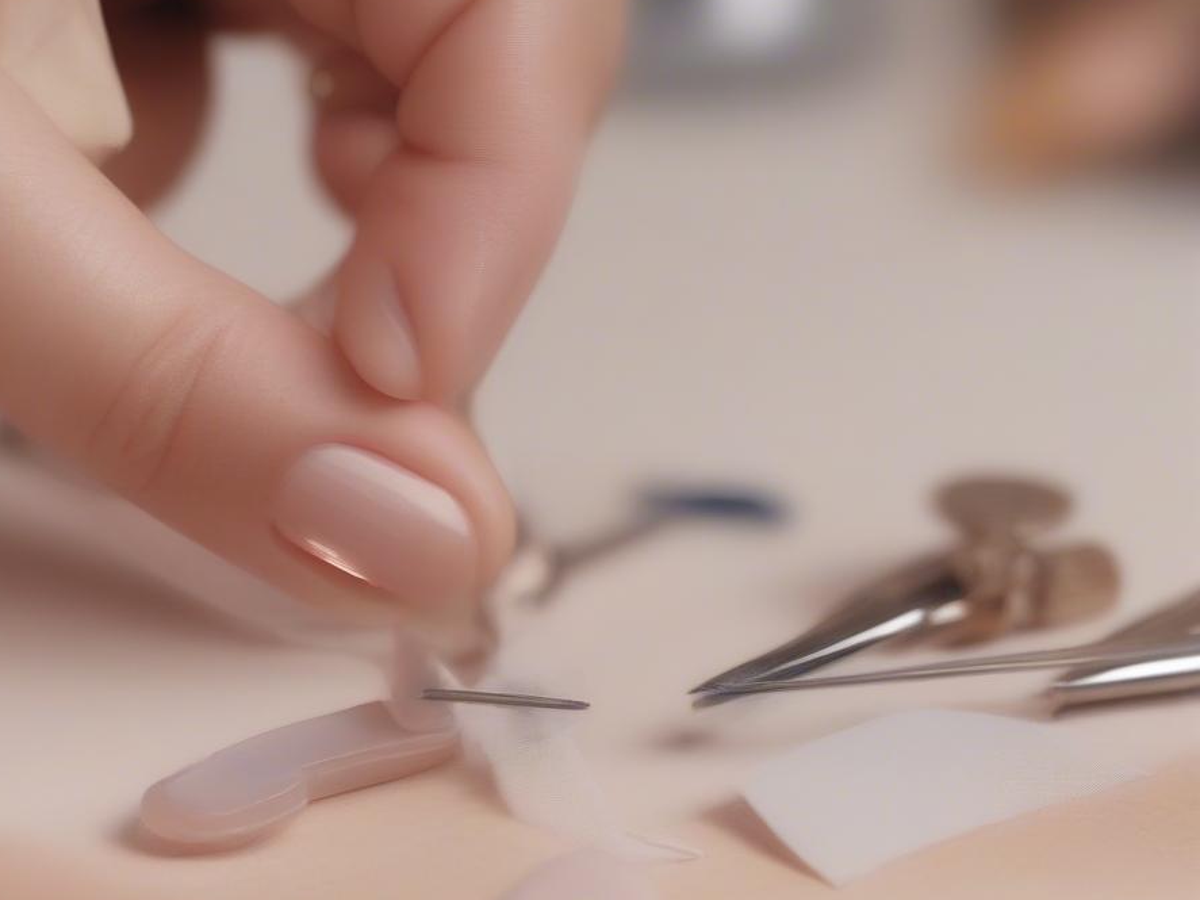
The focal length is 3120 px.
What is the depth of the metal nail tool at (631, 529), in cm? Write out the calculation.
Edges: (505, 594), (787, 502)
Real size across the line of sight ≈ 2.5 cm
Size in the image = √((787 − 505)² + (594 − 502)²) = 297 px
Distance from the camera = focal length × real size ÷ size in the image = 3120 × 2.5 ÷ 297 = 26.3 cm
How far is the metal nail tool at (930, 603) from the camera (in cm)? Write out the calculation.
Edges: (692, 689), (1119, 592)
Real size across the line of sight ≈ 3.4 cm
Size in the image = √((1119 − 692)² + (689 − 592)²) = 438 px
Distance from the camera = focal length × real size ÷ size in the image = 3120 × 3.4 ÷ 438 = 24.2 cm
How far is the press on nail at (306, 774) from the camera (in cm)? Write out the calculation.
Edges: (130, 844), (442, 710)
Real size across the line of sight ≈ 2.3 cm
Size in the image = √((442 − 130)² + (844 − 710)²) = 340 px
Distance from the camera = focal length × real size ÷ size in the image = 3120 × 2.3 ÷ 340 = 21.1 cm
